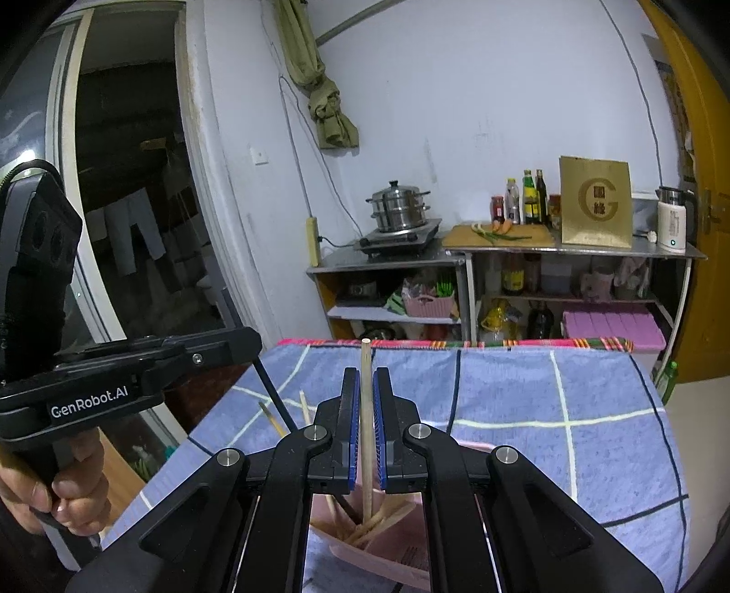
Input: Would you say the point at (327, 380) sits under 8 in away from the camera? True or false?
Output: false
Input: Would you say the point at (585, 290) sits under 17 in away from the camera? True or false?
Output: false
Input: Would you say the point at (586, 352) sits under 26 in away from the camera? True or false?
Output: true
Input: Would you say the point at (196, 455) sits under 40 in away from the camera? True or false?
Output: true
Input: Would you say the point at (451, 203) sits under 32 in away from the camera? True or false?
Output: false
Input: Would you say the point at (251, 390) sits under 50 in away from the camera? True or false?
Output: true
